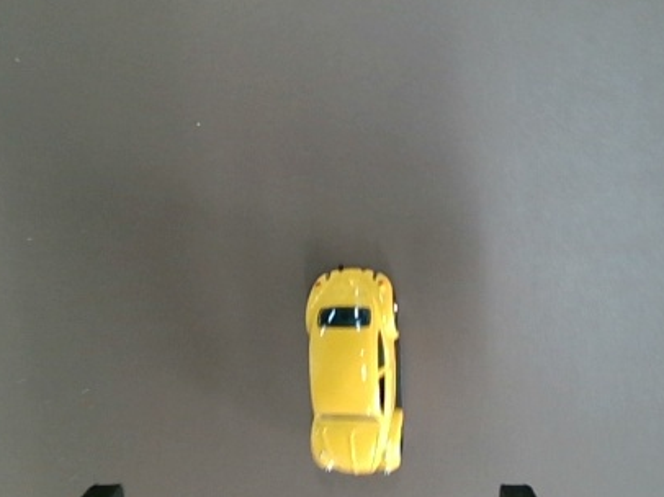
Query: Measure the car @ <355, 391> to pixel <211, 416>, straight line. No need to be exact.
Result: Straight line: 100 millimetres.
Query: In this picture, how far from the camera is the car @ <355, 391>? No need to be exact.
Result: The camera is 300 millimetres from the car @ <355, 391>.
Query: How far apart, point to point, are pixel <130, 385> and pixel <542, 214>? No need to be exact.
Result: About 246 millimetres, straight-line.
Query: Estimate the real-world distance between pixel <565, 437> and pixel <218, 417>. No need to be exact.
Result: Straight line: 186 millimetres.
Query: Which one is more in the foreground, pixel <542, 214> or pixel <130, 385>?
Result: That would be pixel <542, 214>.
